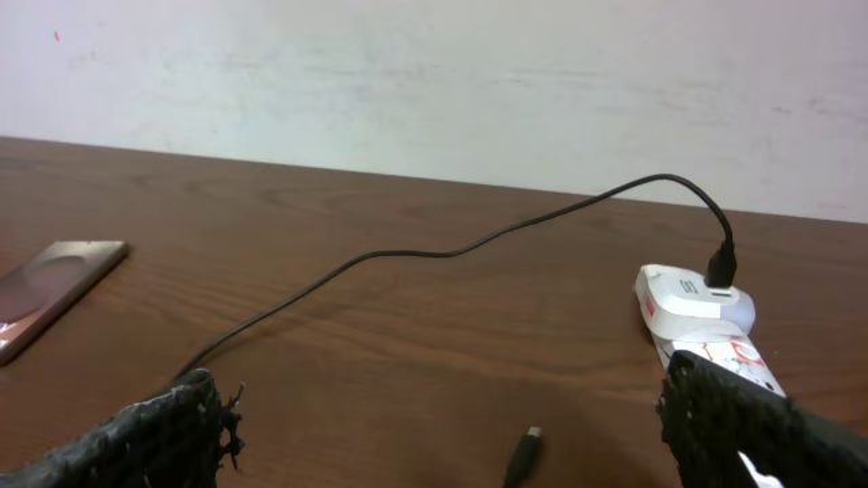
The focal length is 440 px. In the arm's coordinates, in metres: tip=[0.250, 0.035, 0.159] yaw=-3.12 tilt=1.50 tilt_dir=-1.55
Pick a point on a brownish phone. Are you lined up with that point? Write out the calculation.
Brownish phone: at (44, 286)
Spot straight below the gripper: below the image
Offset right in the image ≈ -0.334 m
Offset up in the image ≈ 0.246 m
Image right, in the arm's axes = (cos(yaw), sin(yaw)) = (cos(-3.12), sin(-3.12)) = (-1.000, -0.022)
Image up, in the arm's axes = (-sin(yaw), cos(yaw)) = (0.022, -1.000)
Move = offset right × image right + offset up × image up = -0.334 × (-1.000, -0.022) + 0.246 × (0.022, -1.000) = (0.339, -0.239) m
Goal = tip + move = (0.250, 0.035) + (0.339, -0.239) = (0.589, -0.204) m
Length of the move = √(0.339² + (-0.239)²) = 0.415 m
Lined up (within 0.02 m)? 0.415 ≥ 0.02, so no
